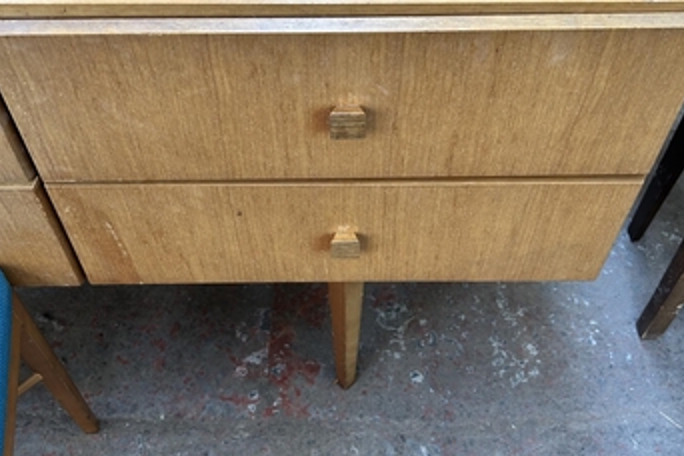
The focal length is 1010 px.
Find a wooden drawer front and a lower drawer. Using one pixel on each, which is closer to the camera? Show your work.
Wooden drawer front: at (315, 77), depth ≈ 93.0 cm
Lower drawer: at (345, 211), depth ≈ 108.3 cm
Compare the depths: 93.0 < 108.3
Answer: wooden drawer front
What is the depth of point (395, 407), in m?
1.525
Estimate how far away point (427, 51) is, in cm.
90.5
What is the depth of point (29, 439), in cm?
149.3
